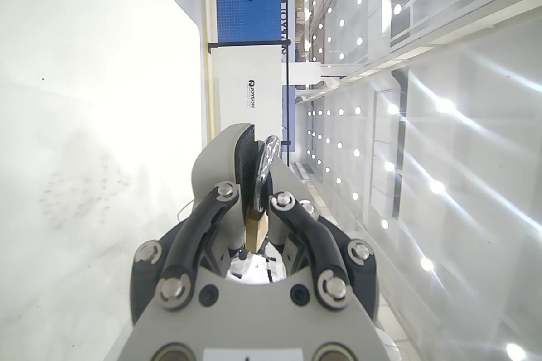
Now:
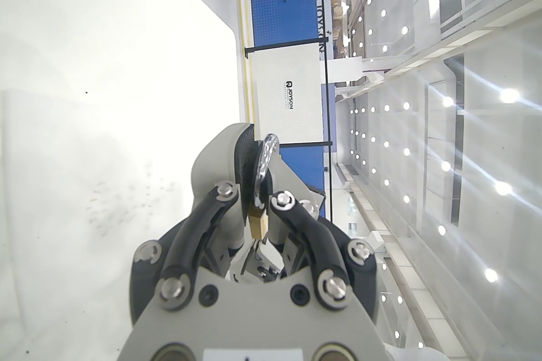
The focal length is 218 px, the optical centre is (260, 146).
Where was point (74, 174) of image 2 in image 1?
[28, 163]
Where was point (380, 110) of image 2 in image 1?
[335, 114]
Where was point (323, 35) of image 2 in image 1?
[286, 37]
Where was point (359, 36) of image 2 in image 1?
[319, 43]
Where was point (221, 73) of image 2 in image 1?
[184, 67]
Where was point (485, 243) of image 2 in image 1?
[421, 234]
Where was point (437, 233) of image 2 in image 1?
[381, 226]
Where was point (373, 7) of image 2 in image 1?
[333, 16]
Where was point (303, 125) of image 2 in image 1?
[263, 124]
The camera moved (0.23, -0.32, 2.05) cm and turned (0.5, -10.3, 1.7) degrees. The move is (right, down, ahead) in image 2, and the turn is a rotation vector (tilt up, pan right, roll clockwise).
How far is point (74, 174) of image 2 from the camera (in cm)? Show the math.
Same point in image 1: (28, 163)
Lens distortion: too large to triangulate
Depth ≈ 20.2 cm
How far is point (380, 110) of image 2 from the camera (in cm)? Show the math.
Same point in image 1: (335, 114)
Lens distortion: small
With the camera's turn undone = (335, 114) rotated by (-0.5, 10.3, -1.7) degrees = (381, 110)
Shift in x = 381 − 380 = 1 px, too small to triangulate
Depth ≈ 607.3 cm
